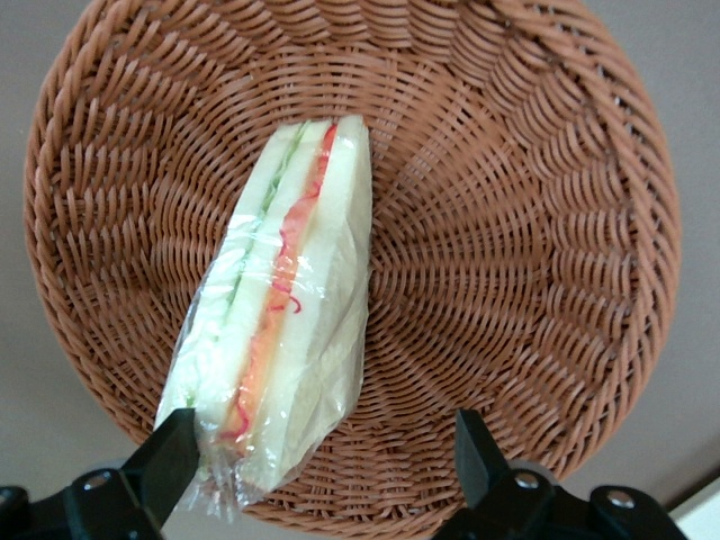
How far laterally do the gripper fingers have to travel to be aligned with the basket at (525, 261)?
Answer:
Maybe 95 millimeters to the right.
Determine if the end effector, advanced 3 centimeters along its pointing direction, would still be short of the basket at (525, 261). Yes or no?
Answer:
Yes
